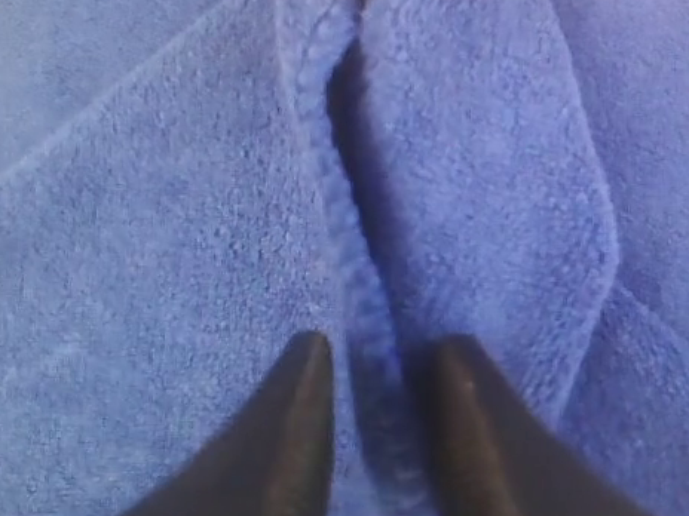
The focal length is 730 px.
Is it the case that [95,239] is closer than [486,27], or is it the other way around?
[486,27]

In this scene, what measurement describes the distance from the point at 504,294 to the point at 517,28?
48mm

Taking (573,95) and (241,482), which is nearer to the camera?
(241,482)

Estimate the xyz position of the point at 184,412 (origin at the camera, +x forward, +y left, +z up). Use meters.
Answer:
(0.161, 0.034, -0.033)

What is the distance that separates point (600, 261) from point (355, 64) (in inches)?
2.23

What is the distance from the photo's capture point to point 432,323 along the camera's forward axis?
12.3 centimetres

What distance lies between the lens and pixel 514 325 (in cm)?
12.8

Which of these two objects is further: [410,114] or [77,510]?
[77,510]

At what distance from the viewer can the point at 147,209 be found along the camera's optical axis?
16.3cm

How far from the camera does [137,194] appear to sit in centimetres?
16.3

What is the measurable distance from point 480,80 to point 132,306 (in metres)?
0.089

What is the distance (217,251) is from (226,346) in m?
0.020

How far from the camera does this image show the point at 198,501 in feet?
0.242

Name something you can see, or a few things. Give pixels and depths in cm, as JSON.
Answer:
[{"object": "towel", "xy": [100, 240], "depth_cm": 16.5}]

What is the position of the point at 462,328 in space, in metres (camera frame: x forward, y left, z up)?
(0.124, -0.020, -0.012)

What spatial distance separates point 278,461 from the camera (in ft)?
0.268

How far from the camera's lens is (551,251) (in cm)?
12.9

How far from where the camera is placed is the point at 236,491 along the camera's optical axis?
7.6 cm
